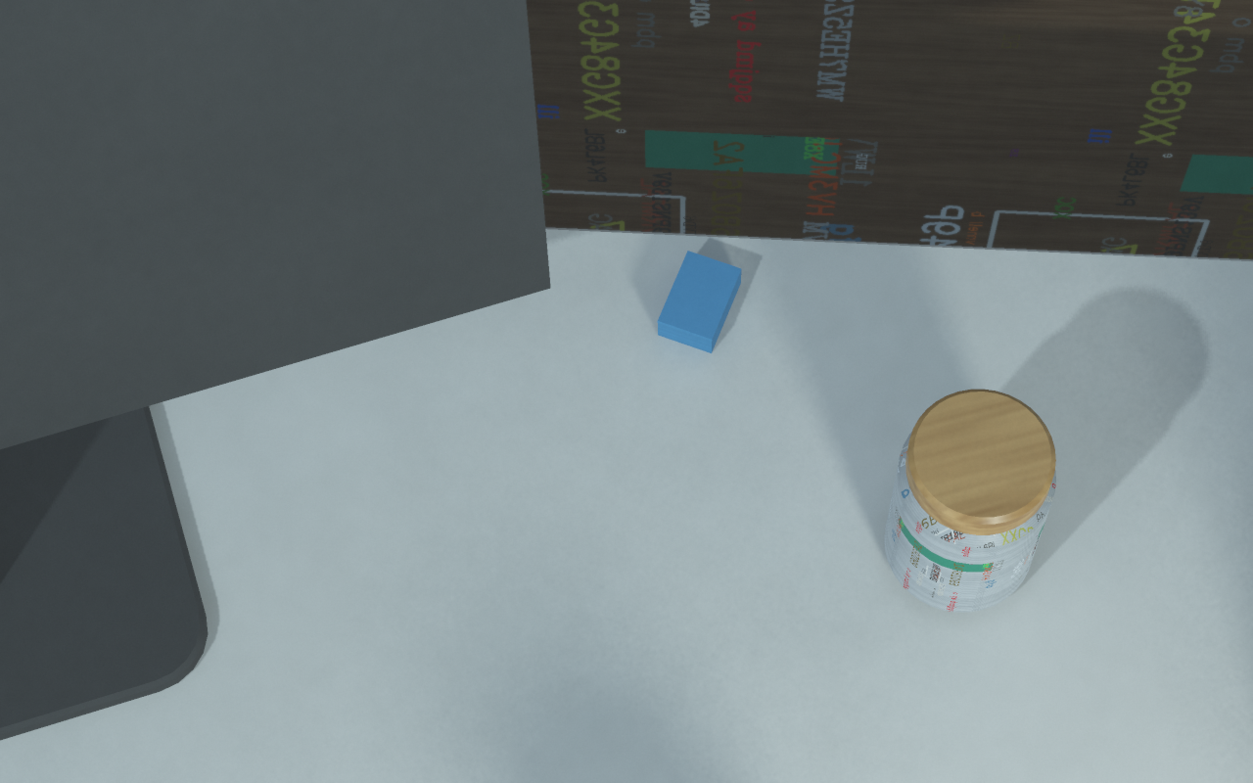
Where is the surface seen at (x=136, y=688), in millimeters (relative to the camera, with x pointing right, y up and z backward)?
(-195, -118, -1076)

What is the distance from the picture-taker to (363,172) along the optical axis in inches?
36.89

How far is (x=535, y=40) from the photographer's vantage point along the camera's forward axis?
5.299 ft

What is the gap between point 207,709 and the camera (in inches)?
42.58

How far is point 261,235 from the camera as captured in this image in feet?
3.126

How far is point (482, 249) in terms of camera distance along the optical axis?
39.89 inches

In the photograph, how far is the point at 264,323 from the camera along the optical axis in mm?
1011

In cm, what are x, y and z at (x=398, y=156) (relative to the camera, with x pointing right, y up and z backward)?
(-7.9, 8.1, -93.4)

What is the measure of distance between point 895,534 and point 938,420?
0.211 feet

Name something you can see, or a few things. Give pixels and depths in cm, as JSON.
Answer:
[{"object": "block", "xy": [699, 301], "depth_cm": 113.9}]

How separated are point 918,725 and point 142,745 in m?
0.308

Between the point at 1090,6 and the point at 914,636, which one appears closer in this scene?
the point at 914,636

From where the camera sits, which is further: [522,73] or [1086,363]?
[1086,363]

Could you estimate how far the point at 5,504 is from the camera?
1.109 m

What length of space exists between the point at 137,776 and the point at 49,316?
21.2 cm

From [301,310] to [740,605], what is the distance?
0.222 meters

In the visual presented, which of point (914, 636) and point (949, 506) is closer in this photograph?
point (949, 506)

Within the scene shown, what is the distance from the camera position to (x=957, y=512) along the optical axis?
1.008m
